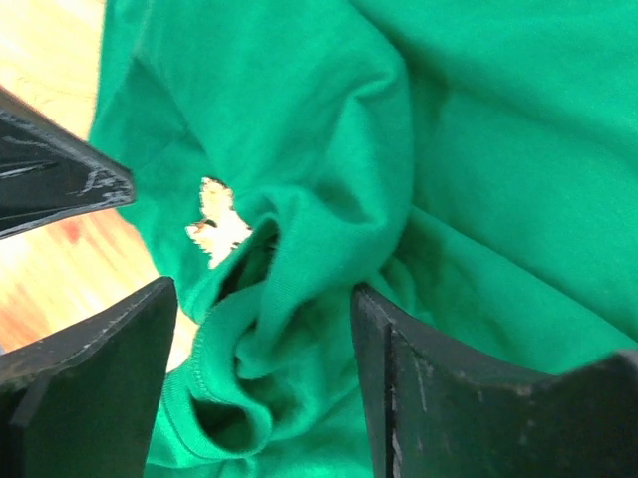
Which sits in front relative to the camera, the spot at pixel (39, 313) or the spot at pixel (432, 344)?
Closer: the spot at pixel (432, 344)
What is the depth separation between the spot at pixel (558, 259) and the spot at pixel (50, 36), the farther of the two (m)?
Depth difference is 0.129 meters.
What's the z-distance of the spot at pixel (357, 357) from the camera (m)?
Looks like 0.136 meters.
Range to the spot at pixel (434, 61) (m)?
0.176 meters.
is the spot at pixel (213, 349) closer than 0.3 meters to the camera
yes
